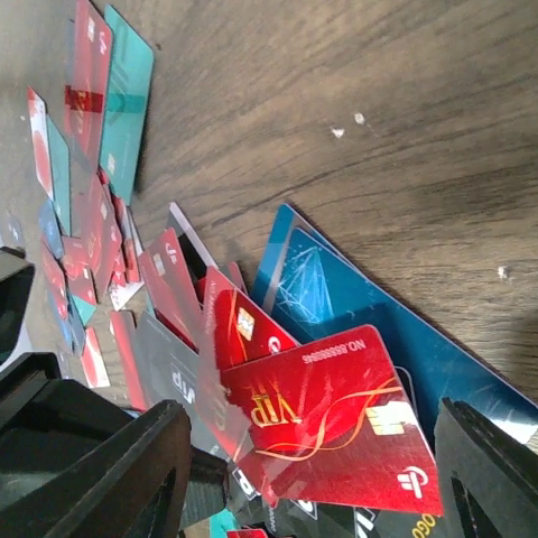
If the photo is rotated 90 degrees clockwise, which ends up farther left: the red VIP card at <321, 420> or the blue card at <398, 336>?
the red VIP card
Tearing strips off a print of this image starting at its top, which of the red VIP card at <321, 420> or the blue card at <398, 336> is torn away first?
the blue card
